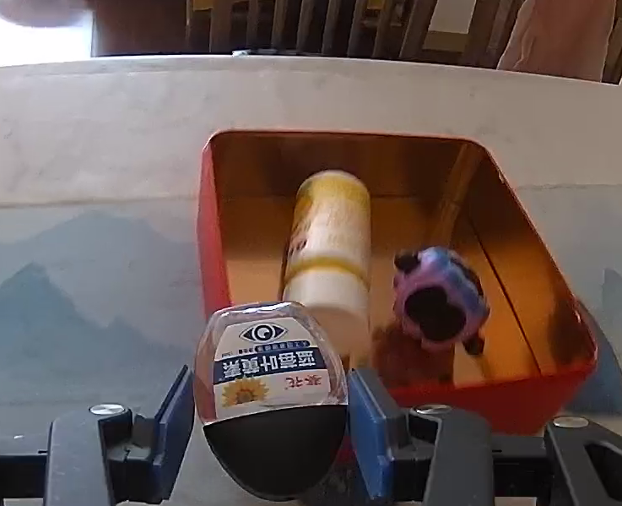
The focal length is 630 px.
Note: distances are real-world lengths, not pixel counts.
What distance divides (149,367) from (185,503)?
2.98 inches

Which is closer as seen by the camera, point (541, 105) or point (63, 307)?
point (63, 307)

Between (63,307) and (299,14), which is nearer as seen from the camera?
(63,307)

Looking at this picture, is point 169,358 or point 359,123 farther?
point 359,123

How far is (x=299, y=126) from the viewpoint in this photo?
477 millimetres

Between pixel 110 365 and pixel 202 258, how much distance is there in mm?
77

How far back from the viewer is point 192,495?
0.266 m

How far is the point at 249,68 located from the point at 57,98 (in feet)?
0.542

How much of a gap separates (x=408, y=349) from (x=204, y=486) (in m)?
0.131

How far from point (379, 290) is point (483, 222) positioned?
86mm

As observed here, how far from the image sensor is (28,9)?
2101 millimetres

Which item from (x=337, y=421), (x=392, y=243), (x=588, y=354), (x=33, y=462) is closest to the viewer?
(x=33, y=462)

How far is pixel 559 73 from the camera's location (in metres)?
1.035

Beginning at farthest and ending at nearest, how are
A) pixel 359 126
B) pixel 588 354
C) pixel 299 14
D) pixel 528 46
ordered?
1. pixel 299 14
2. pixel 528 46
3. pixel 359 126
4. pixel 588 354

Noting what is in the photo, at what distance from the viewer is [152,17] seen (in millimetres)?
2171

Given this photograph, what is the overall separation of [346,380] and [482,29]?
0.960m

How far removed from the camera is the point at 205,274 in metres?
0.328

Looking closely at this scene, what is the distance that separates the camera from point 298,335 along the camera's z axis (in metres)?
0.151

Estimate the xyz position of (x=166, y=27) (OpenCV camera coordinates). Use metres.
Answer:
(-0.514, -0.811, 2.132)

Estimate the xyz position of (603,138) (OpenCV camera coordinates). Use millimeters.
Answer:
(286, -108, 563)

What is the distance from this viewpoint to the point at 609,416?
0.336 m

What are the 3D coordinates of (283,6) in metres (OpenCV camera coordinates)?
(-0.048, -0.474, 1.153)

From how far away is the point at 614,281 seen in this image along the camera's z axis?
42.1 centimetres
